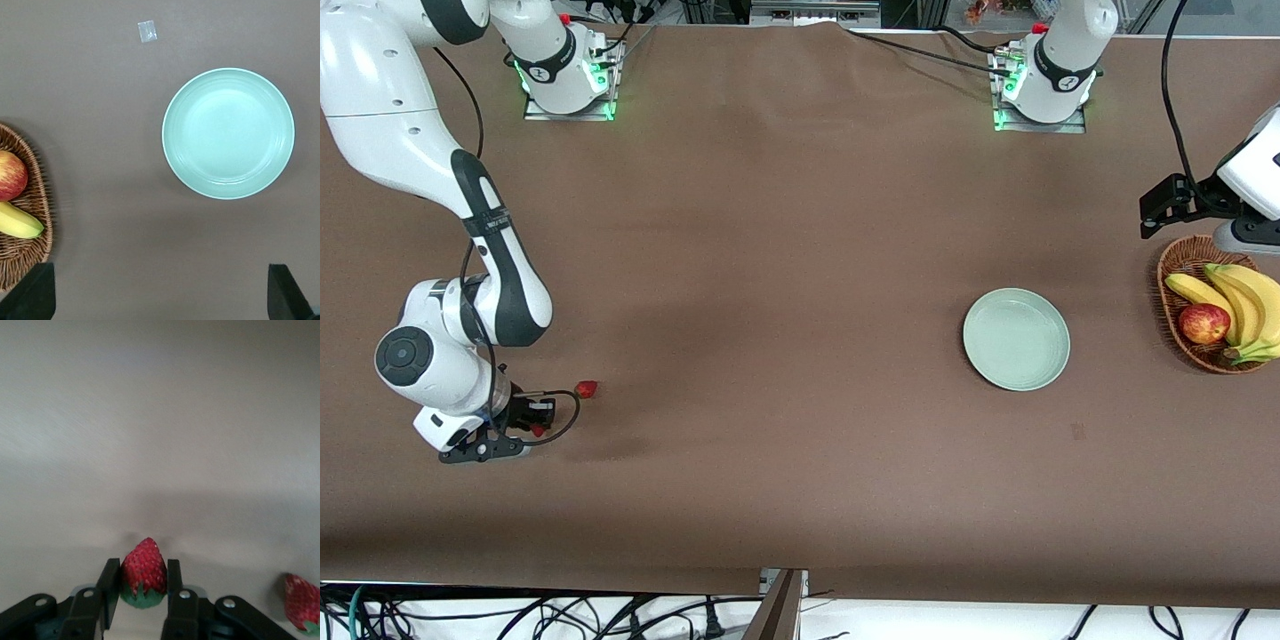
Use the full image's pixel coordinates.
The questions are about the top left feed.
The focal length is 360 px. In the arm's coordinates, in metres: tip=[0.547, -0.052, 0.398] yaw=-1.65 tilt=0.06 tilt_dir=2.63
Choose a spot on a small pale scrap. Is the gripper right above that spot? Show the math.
Small pale scrap: at (147, 30)
Spot straight below the gripper: (185, 138)
Error right in the image ≈ -0.055 m
Error up in the image ≈ 0.163 m
Image right, in the arm's axes = (cos(yaw), sin(yaw)) = (cos(-1.65), sin(-1.65)) = (-0.079, -0.997)
Image up, in the arm's axes = (-sin(yaw), cos(yaw)) = (0.997, -0.079)
Move = error right · image right + error up · image up = -0.055 · (-0.079, -0.997) + 0.163 · (0.997, -0.079) = (0.167, 0.042) m
Target = tip + move = (0.547, -0.052) + (0.167, 0.042) = (0.714, -0.010) m
Distance to move = √(0.167² + 0.042²) = 0.172 m
Lined up (within 0.02 m)? 0.172 ≥ 0.02, so no
